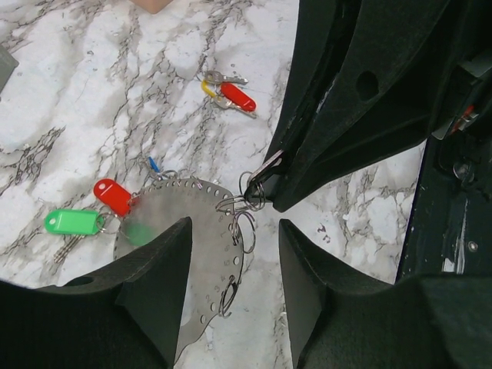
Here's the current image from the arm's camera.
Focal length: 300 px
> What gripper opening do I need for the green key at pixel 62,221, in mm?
About 21 millimetres.
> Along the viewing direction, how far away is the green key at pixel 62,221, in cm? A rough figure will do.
About 26 centimetres.
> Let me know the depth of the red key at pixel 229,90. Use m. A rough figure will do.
About 0.36 metres.
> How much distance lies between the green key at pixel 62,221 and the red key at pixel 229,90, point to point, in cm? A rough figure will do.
About 22 centimetres.
